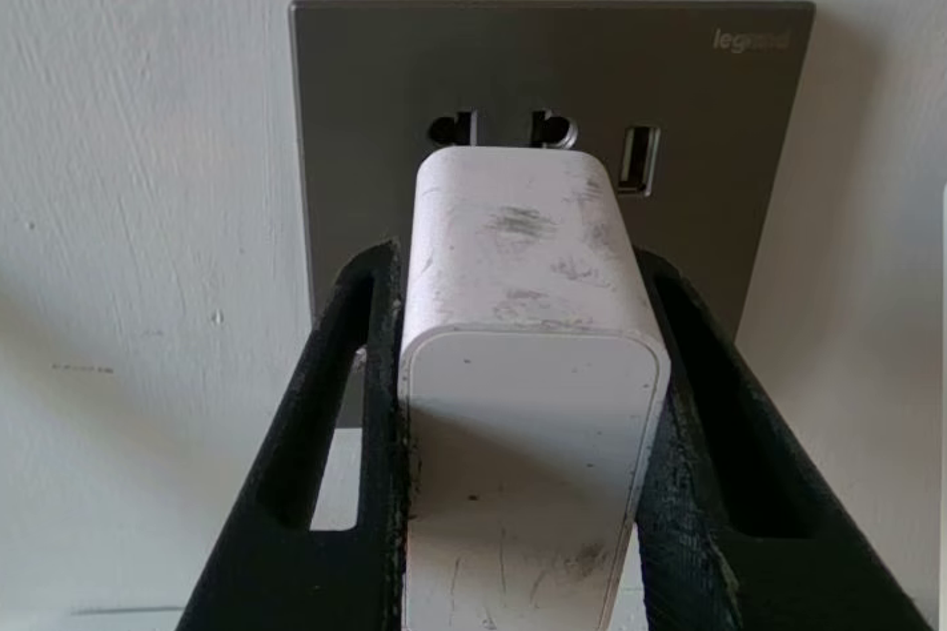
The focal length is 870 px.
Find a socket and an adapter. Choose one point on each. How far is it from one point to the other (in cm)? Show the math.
Socket: at (713, 85), depth ≈ 15.3 cm
Adapter: at (528, 350), depth ≈ 9.3 cm
Difference across the image ≈ 5.9 cm
Depth difference = 15.3 - 9.3 = 6.0 cm
Total distance = sqrt(difference across the image^2 + depth difference^2) = sqrt(5.9^2 + 6.0^2) = 8.4 cm
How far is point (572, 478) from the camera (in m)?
0.10
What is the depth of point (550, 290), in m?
0.10
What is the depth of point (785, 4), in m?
0.15
